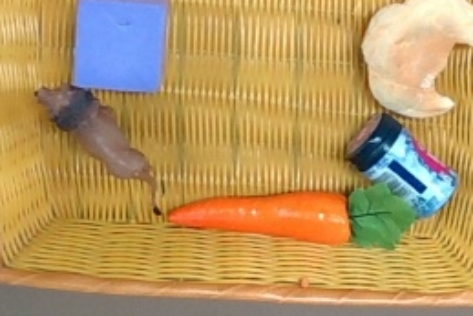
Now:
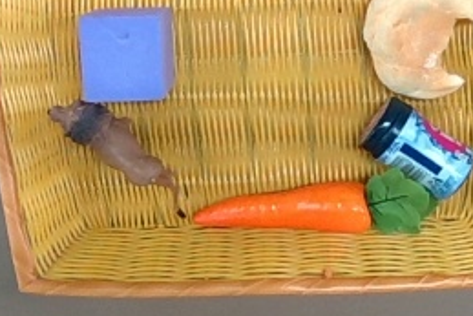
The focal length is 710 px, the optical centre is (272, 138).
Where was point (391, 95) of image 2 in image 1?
[381, 111]
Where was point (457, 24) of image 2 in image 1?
[454, 48]
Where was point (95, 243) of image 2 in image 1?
[64, 234]
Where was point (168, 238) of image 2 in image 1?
[141, 234]
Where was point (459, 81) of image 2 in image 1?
[449, 103]
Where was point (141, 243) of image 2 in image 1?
[112, 238]
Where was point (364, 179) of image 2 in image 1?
[346, 192]
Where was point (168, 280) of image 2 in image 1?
[141, 278]
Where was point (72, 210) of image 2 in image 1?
[41, 197]
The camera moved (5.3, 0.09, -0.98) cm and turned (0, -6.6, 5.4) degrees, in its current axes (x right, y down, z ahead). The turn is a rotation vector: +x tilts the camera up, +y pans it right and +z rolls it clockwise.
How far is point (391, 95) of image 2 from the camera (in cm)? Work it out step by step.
Match in image 1: (381, 111)
Lens distortion: small
Without the rotation = (381, 111) rotated by (0, 6.6, -5.4) degrees = (463, 96)
Parallax in x = 463 − 391 = 72 px
Pixels from centre = 463 − 272 = 191 px
Depth = (focal length × move right − pixels from centre × move ahead) ÷ parallax = (710 × 5.3 − 191 × (-0.98)) ÷ 72 = (3763 − (-187.18)) ÷ 72 = 3950.18 ÷ 72 = 54.9 cm
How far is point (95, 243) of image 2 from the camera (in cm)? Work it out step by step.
Match in image 1: (64, 234)
Lens distortion: small
Without the rotation = (64, 234) rotated by (0, 6.6, -5.4) degrees = (160, 246)
Parallax in x = 160 − 95 = 65 px
Pixels from centre = 160 − 272 = -112 px
Depth = (focal length × move right − pixels from centre × move ahead) ÷ parallax = (710 × 5.3 − (-112) × (-0.98)) ÷ 65 = (3763 − 109.76) ÷ 65 = 3653.24 ÷ 65 = 56.2 cm
